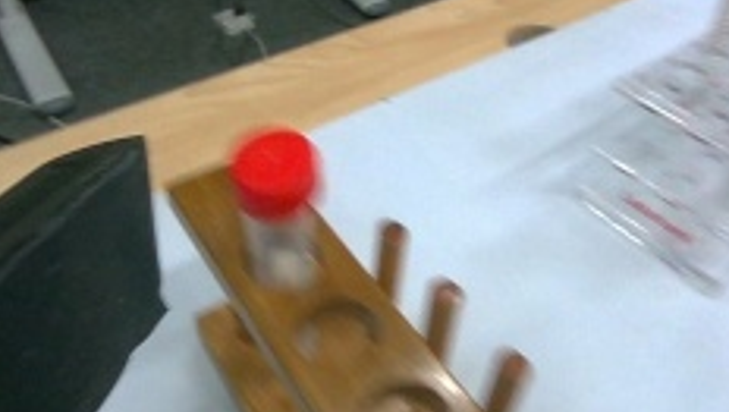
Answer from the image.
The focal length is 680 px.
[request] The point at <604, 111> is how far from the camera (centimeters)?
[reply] approximately 39.2cm
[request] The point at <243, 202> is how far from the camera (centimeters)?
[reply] approximately 16.0cm
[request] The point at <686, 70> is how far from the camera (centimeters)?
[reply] approximately 30.6cm
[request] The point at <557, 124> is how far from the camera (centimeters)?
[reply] approximately 38.2cm
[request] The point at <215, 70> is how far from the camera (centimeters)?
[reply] approximately 144.6cm
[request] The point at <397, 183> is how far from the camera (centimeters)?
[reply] approximately 34.5cm
